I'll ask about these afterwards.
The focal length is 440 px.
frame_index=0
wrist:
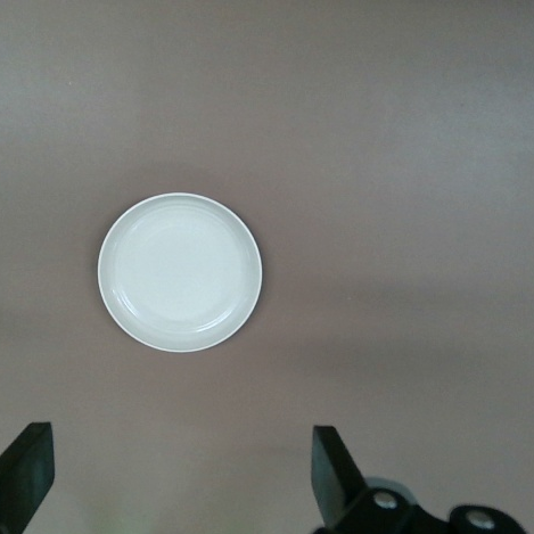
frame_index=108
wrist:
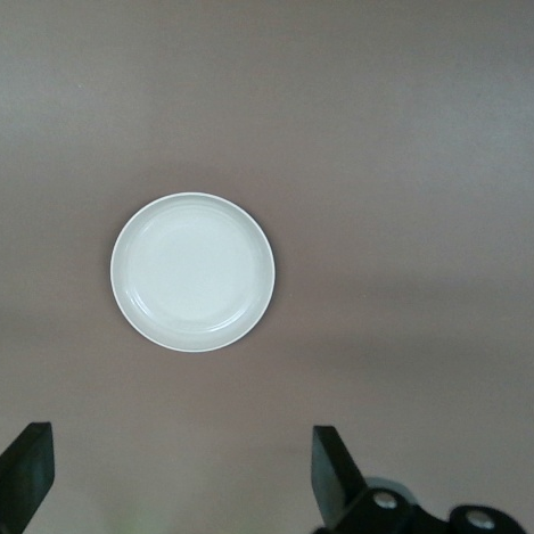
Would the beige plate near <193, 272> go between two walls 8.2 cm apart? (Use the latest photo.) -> no
